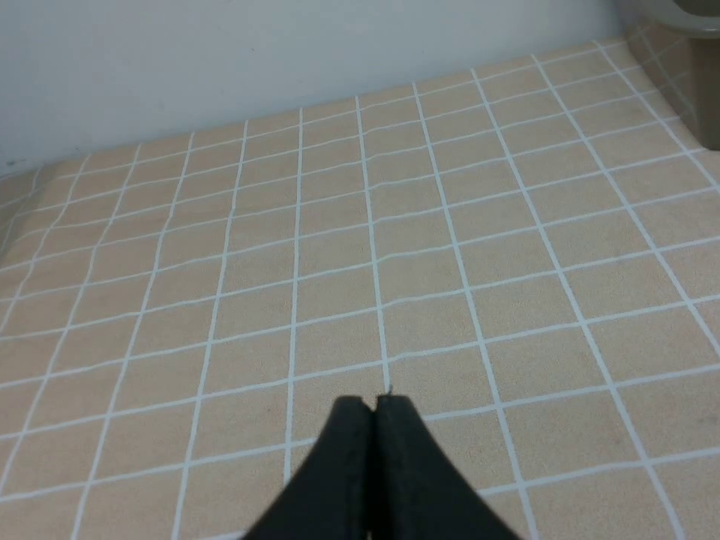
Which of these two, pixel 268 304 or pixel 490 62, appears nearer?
pixel 268 304

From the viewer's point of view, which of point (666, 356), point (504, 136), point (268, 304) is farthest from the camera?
point (504, 136)

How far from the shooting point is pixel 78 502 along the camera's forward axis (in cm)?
30.5

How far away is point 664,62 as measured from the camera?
41.2 centimetres

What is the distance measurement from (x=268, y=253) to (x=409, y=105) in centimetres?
18.8

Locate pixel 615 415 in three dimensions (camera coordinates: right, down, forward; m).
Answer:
(0.104, 0.059, 0.277)

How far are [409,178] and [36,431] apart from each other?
0.265 metres

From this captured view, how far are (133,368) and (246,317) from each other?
66 millimetres

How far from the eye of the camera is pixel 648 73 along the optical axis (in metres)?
0.471

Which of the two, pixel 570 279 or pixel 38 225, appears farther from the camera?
pixel 38 225

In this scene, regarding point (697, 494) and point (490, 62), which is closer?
point (697, 494)

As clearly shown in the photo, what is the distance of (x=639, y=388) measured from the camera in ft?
0.930

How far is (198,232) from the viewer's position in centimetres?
45.8

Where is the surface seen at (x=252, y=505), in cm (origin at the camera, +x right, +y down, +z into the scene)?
(-4.5, 9.9, 28.3)

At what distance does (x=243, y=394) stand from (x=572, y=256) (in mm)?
183

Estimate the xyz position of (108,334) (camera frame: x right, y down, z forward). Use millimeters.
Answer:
(-146, 37, 394)

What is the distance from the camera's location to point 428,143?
1.566ft

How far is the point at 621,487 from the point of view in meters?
0.252

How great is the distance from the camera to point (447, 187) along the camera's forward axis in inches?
16.96

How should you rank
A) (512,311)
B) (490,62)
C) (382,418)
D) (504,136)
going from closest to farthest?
(382,418) → (512,311) → (504,136) → (490,62)

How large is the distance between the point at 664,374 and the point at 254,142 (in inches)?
14.29

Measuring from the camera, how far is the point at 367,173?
0.466m

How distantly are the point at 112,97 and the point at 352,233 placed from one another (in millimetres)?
282
